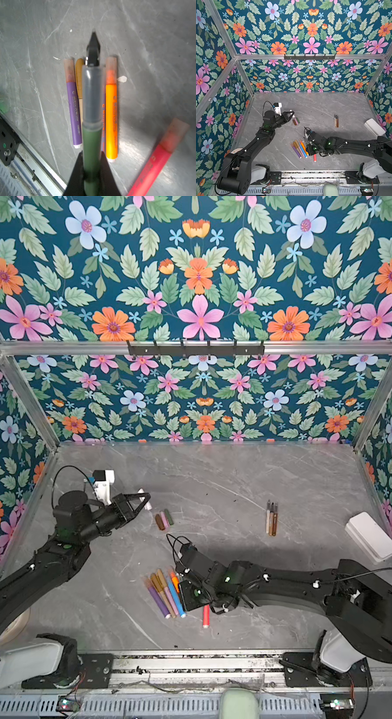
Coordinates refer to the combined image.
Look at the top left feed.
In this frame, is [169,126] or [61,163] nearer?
[169,126]

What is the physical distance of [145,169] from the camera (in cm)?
14.2

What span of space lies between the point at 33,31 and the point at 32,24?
0.048 feet

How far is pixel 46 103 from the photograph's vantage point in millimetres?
208

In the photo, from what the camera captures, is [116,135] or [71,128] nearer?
[116,135]

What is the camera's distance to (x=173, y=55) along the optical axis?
13.6cm

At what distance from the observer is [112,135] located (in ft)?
0.49

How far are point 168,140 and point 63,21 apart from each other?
23.1cm

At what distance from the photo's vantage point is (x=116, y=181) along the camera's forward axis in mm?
163

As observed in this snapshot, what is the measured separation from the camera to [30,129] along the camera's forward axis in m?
0.23

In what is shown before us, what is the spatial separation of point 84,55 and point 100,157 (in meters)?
0.15

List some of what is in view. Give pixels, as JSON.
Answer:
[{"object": "uncapped green pen", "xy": [92, 135]}]

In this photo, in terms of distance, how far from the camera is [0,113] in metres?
0.26

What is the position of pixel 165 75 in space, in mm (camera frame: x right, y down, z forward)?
(81, -26, 139)

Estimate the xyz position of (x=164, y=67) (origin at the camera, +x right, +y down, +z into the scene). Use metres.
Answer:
(0.080, -0.036, 0.139)

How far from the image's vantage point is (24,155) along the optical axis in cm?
23.1

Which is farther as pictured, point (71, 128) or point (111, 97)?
point (71, 128)

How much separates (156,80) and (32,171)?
274mm
